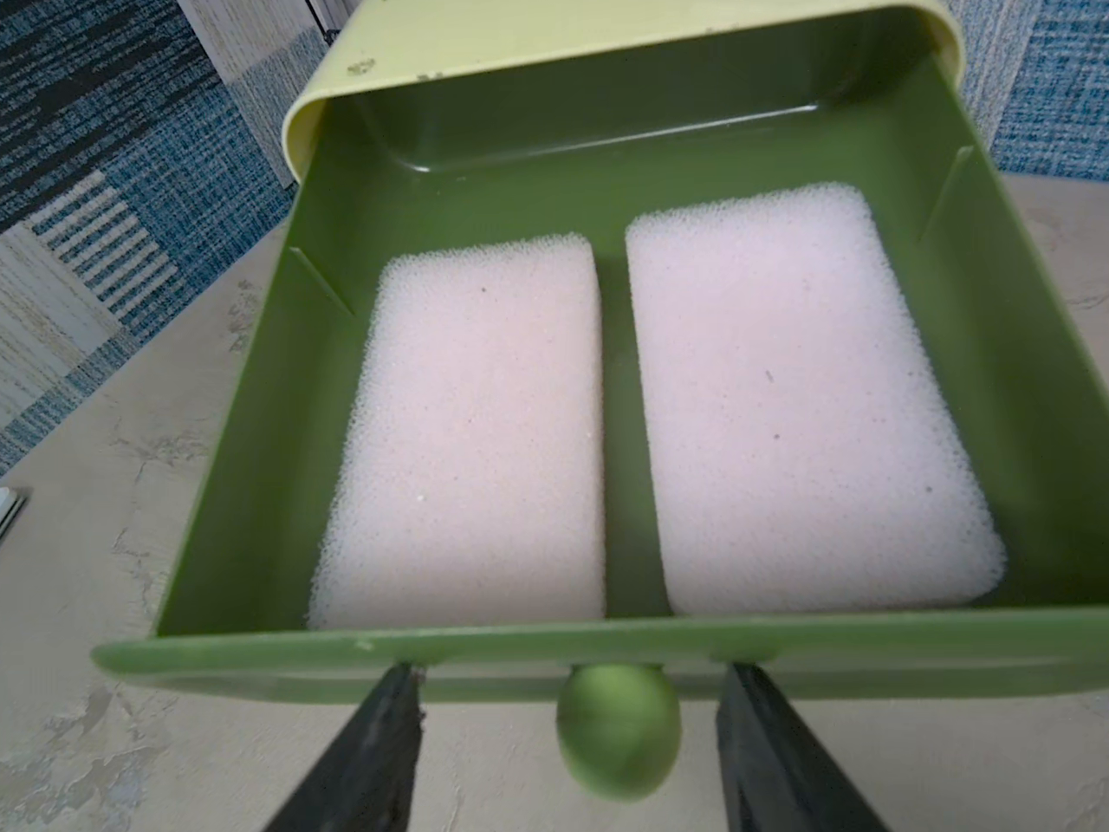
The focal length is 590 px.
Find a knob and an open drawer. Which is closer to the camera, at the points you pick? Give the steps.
Knob: pixel (618, 732), depth ≈ 9.9 cm
Open drawer: pixel (256, 440), depth ≈ 15.6 cm
Compare the depths: 9.9 < 15.6
Closer: knob
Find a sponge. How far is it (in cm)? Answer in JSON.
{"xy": [471, 440], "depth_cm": 16.2}
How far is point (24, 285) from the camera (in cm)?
47.4
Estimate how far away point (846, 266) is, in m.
0.160
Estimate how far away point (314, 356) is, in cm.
18.1
